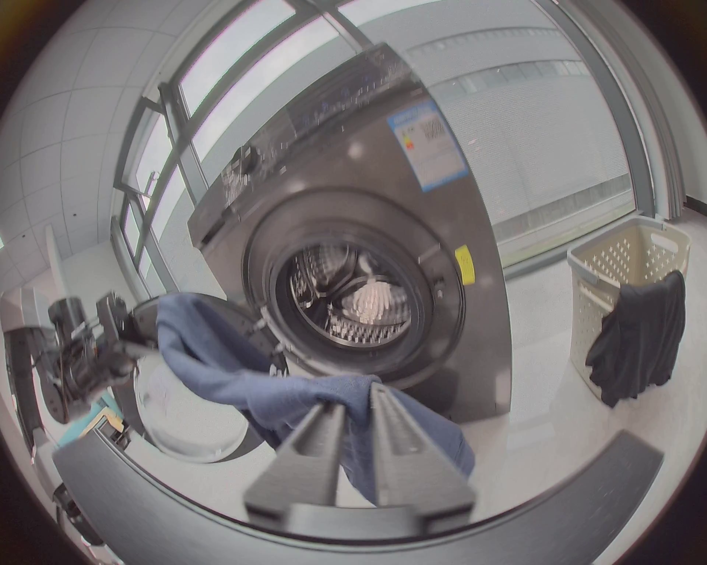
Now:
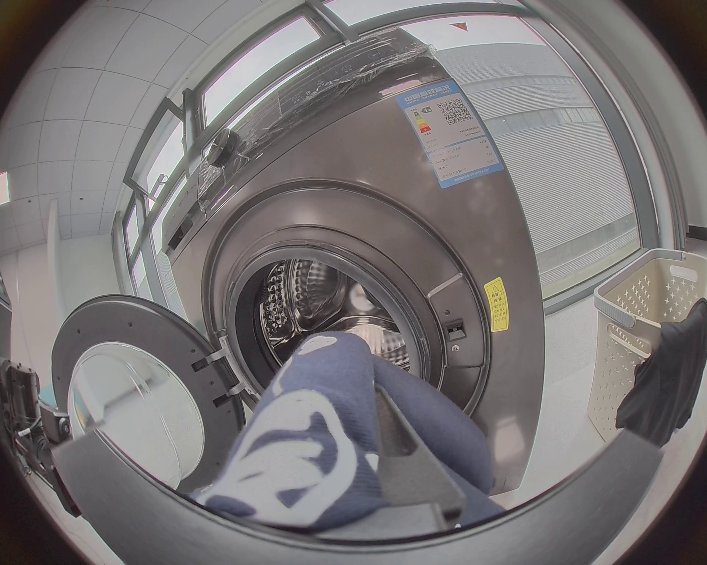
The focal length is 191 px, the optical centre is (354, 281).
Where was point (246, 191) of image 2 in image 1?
[274, 196]
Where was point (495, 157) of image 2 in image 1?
[462, 165]
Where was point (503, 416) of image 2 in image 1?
[481, 345]
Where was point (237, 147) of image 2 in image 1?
[260, 160]
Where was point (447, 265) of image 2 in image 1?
[428, 240]
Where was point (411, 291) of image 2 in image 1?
[406, 258]
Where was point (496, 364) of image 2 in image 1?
[469, 306]
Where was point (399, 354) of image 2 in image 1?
[405, 307]
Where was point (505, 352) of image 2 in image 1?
[475, 298]
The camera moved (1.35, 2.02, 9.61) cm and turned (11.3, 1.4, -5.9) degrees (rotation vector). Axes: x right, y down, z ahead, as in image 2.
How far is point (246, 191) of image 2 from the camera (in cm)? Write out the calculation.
Same point in image 1: (274, 196)
Lens distortion: too large to triangulate
Depth by eye ≈ 21.9 cm
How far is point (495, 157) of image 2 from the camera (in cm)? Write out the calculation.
Same point in image 1: (462, 165)
Lens distortion: too large to triangulate
Depth by eye ≈ 13.3 cm
